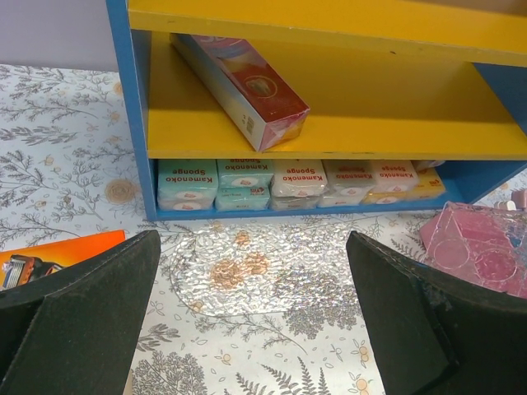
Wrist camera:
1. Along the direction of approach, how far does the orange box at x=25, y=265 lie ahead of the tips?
about 82 mm
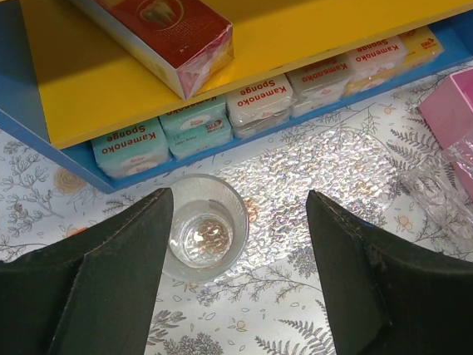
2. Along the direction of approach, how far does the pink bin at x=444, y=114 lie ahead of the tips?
about 196 mm
